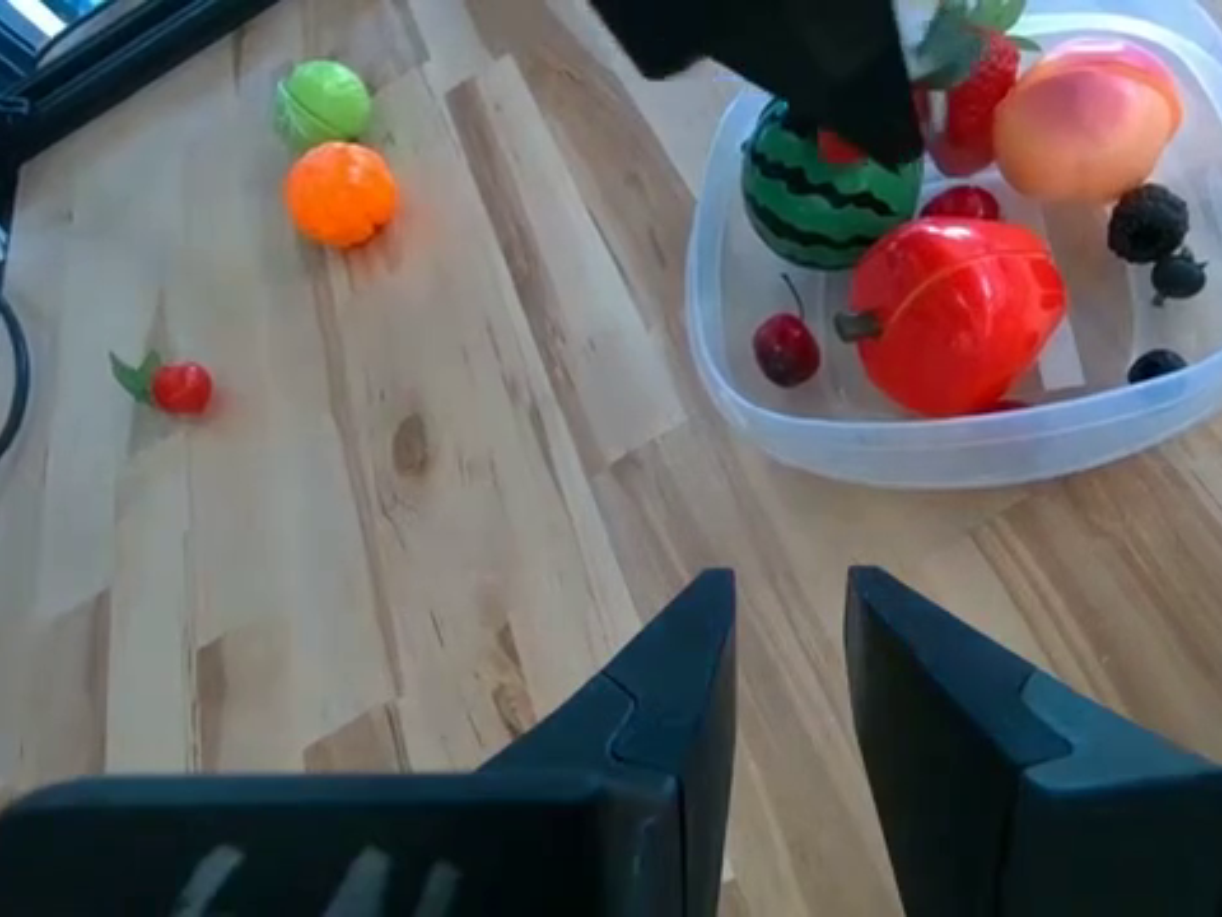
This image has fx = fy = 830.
<question>What camera-frame translation would place the orange ball seen at (339,179) exactly where the dark-striped green watermelon seen at (821,207) is (left/right, up/down, forward/back)?</question>
<answer>22.6 cm right, 5.7 cm down and 13.7 cm back</answer>
<question>Relative to the green ball seen at (324,98), is the dark-striped green watermelon on the left or the right in the image?</question>
<answer>Right</answer>
<question>Would the robot find the orange ball seen at (339,179) narrow enough for its fingers, which open to 3 cm?</question>
<answer>Nope</answer>
<question>camera-relative depth of the dark-striped green watermelon versus the green ball seen at (324,98): farther or closer?</question>
<answer>Closer</answer>
